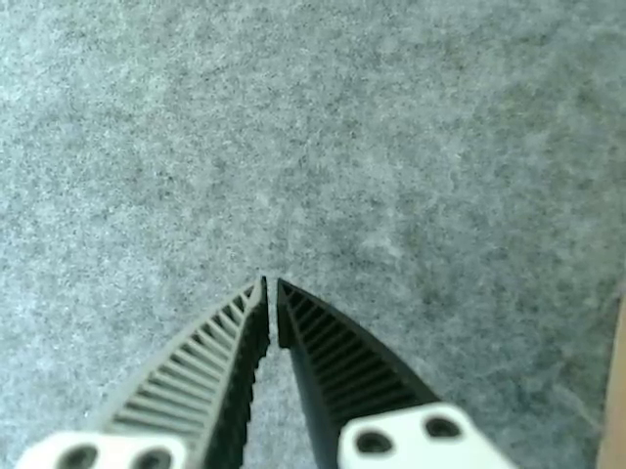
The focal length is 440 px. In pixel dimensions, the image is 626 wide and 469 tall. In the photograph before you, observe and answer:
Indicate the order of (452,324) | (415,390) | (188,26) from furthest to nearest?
(188,26), (452,324), (415,390)

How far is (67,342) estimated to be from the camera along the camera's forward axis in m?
0.177

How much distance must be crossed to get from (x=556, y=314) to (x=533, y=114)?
0.228 feet

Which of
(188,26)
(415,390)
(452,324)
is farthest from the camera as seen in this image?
(188,26)

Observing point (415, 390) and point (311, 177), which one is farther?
point (311, 177)

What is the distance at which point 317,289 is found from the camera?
16.2 cm

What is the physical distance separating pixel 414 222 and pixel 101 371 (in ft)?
0.437

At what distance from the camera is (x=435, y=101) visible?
16.3 centimetres

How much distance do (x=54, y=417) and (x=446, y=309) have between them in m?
0.156

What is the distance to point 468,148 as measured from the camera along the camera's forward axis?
0.159 meters

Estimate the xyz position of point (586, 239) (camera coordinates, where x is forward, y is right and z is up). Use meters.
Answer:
(0.149, 0.092, -0.001)

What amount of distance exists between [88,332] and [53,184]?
6.5 centimetres

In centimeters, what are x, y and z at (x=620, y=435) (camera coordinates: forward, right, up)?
(13.3, 9.4, -6.0)

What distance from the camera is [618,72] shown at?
154 mm

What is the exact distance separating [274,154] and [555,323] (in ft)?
0.379

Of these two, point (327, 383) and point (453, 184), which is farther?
point (453, 184)

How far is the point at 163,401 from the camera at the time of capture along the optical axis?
8.5cm

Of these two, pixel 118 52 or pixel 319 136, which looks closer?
pixel 319 136

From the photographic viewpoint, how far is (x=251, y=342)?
10.8cm

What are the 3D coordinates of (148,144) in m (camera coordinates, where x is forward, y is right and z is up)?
(0.182, -0.067, 0.038)

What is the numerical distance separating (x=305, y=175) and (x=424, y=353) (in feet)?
0.254

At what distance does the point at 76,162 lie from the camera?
7.36 inches

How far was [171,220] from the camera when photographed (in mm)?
176
